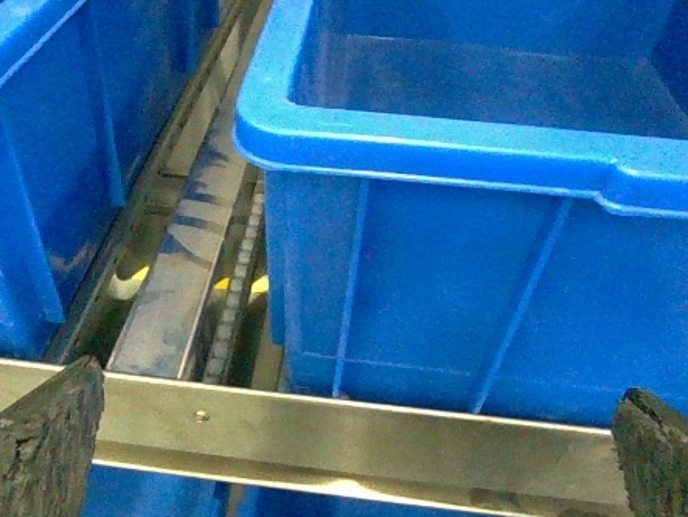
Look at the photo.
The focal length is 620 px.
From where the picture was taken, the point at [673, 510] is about 9.0 centimeters away.
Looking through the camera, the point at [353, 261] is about 22.7 centimeters away.
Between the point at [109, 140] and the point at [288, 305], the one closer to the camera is the point at [288, 305].
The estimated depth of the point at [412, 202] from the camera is 20.4 centimeters.
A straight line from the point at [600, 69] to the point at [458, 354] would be 45.5 centimeters long.
